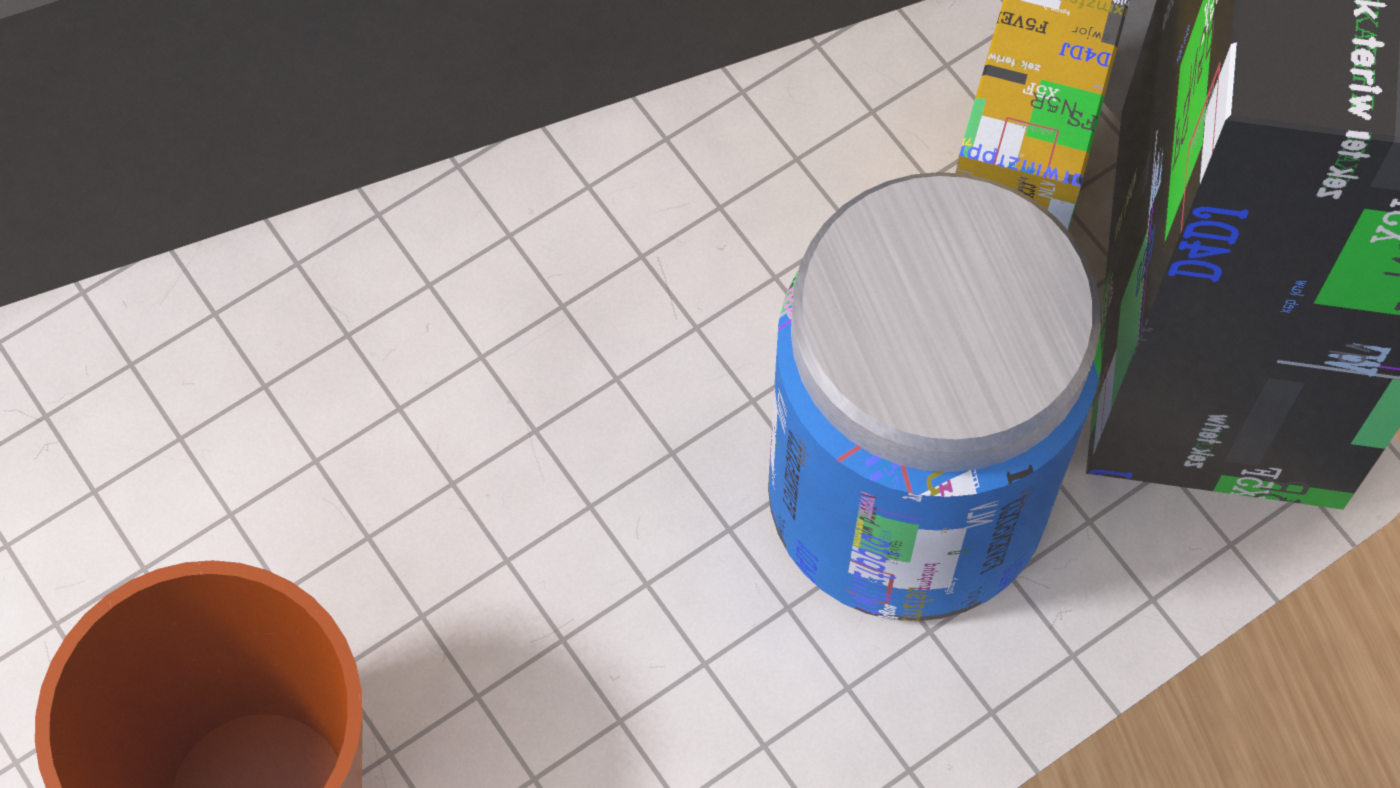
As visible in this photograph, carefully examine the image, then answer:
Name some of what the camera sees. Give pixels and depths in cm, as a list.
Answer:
- jar [929, 393]: 49.8 cm

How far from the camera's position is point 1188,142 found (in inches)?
19.49

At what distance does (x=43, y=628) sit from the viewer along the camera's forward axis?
596mm

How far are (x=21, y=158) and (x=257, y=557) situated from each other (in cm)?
11.0

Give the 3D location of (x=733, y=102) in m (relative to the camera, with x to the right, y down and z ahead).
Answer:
(0.009, -0.076, 0.651)

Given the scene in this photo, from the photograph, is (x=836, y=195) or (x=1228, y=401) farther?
(x=836, y=195)

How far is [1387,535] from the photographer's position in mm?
1377

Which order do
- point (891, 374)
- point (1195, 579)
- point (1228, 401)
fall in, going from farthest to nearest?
point (1195, 579) → point (1228, 401) → point (891, 374)

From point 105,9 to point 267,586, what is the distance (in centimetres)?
12.9

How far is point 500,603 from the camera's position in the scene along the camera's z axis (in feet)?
1.96

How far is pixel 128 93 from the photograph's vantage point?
56.5 cm

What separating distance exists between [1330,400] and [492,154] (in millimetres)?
225

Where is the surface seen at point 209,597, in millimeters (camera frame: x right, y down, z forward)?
(-105, 43, 529)

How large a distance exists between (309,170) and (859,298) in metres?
0.18

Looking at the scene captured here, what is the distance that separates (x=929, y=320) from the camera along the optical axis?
0.51 m

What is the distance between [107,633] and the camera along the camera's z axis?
522 mm

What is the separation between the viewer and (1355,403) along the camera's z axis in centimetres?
54.8

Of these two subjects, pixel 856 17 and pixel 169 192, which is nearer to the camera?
pixel 169 192
